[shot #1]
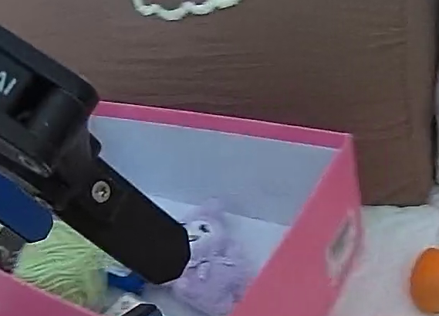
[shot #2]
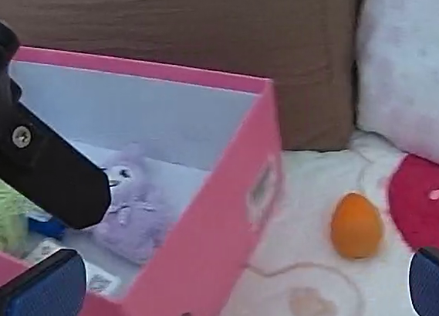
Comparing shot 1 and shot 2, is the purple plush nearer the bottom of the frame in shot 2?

no

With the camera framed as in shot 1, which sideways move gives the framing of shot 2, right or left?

right

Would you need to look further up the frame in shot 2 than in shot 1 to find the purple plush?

yes

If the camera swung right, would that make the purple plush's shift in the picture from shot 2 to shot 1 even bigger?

no

